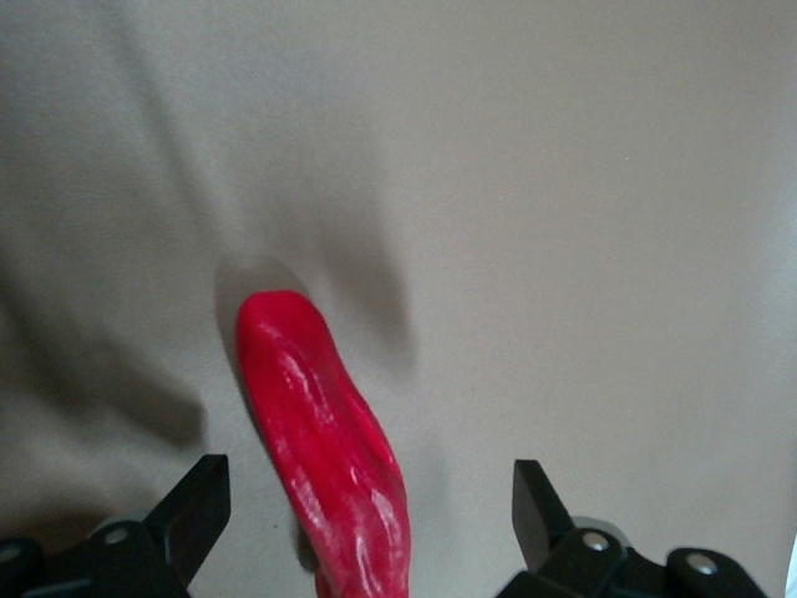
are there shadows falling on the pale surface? yes, there are
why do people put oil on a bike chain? it cuts down friction and helps keep the chain from rusting.
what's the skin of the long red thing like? it's smooth and glossy with some gentle bumps and creases.
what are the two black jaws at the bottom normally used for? gripping and picking things up
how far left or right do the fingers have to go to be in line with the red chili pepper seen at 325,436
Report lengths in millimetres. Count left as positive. 12
